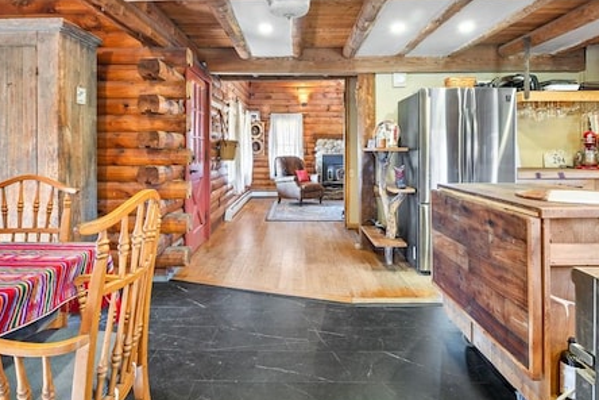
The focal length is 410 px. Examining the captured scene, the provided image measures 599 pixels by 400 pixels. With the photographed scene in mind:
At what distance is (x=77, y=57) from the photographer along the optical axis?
292 centimetres

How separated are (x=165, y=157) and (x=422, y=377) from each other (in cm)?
269

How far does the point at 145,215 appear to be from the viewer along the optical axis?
1321 millimetres

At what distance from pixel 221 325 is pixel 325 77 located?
3.77 meters

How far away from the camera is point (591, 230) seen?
5.15 feet

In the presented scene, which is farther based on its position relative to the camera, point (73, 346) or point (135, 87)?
point (135, 87)

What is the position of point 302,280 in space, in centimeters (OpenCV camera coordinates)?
(3, 69, 359)

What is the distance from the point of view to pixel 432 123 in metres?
3.72

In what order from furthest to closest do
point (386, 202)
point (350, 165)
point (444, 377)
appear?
point (350, 165) > point (386, 202) > point (444, 377)

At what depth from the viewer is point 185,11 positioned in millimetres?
3441

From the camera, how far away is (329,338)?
254cm

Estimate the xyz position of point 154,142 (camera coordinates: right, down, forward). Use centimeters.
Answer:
(-127, -51, 348)

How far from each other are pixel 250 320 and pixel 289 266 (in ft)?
4.14

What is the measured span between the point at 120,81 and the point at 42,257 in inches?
101

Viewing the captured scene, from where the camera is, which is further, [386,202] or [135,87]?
[386,202]

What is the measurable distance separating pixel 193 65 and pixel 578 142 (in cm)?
443

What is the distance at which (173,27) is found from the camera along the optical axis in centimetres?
372

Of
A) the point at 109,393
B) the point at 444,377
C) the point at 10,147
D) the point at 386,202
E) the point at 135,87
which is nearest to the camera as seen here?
the point at 109,393

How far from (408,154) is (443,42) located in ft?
3.93

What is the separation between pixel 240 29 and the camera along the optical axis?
3586 millimetres

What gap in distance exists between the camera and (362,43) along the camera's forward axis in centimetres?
408

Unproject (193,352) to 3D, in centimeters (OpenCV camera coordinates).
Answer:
(-61, 86, 236)
